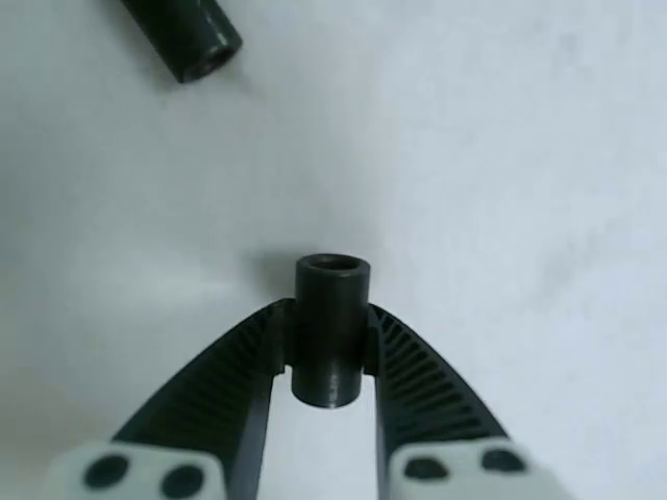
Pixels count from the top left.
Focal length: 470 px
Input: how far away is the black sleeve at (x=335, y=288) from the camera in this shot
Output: Close to 0.114 metres.
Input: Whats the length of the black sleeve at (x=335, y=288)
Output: Looks like 0.041 metres.
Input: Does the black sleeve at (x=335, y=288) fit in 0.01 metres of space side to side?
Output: No.
